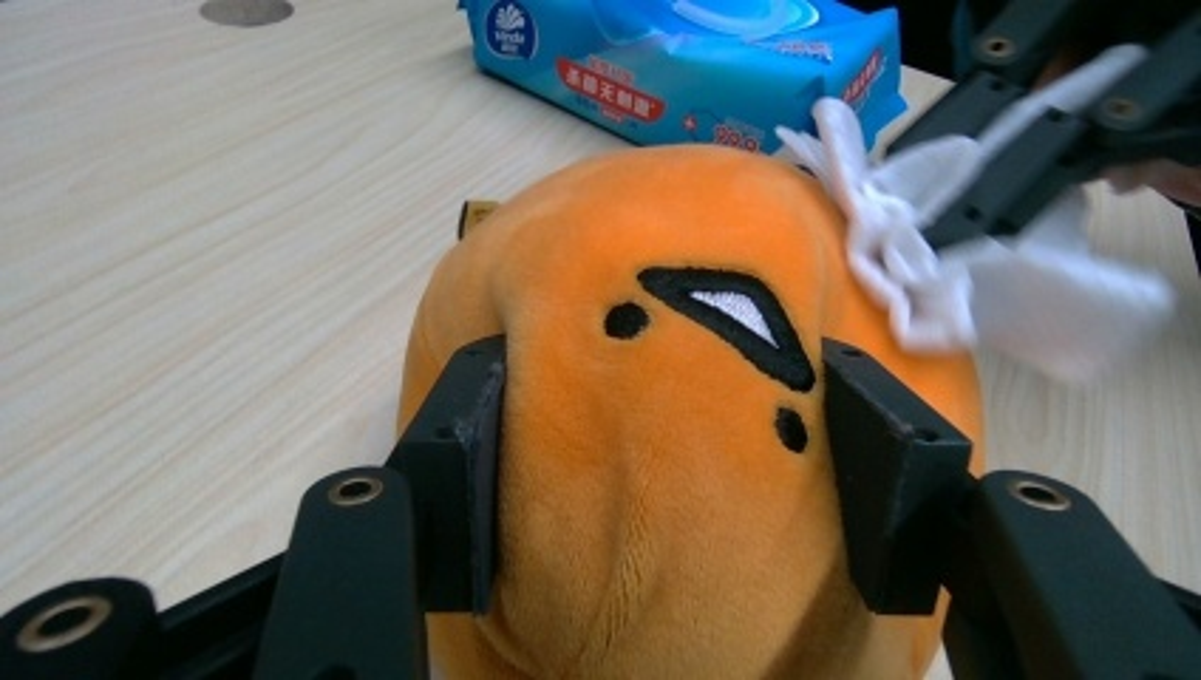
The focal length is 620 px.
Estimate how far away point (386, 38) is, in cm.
35.5
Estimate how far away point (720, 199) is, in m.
0.097
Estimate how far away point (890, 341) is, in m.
0.097
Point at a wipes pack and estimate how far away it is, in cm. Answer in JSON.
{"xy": [678, 72], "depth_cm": 26.4}
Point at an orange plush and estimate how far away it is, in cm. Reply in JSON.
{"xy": [655, 276], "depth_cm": 8.9}
